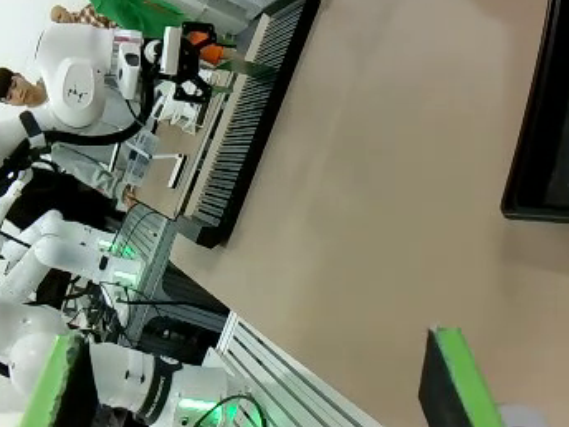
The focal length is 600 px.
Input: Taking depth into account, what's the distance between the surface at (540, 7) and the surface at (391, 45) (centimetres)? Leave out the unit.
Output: 25
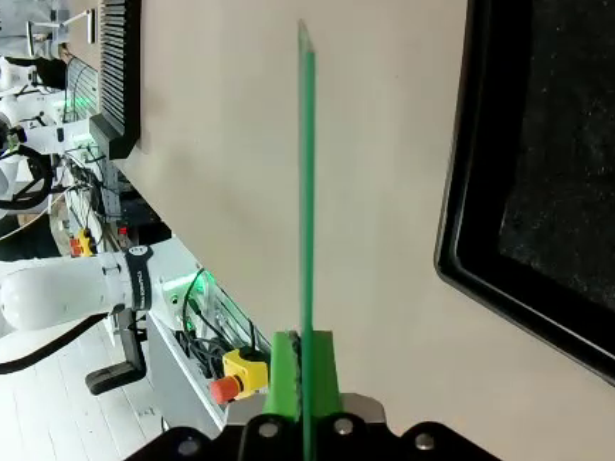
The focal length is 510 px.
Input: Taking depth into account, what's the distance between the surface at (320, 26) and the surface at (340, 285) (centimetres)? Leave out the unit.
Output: 17
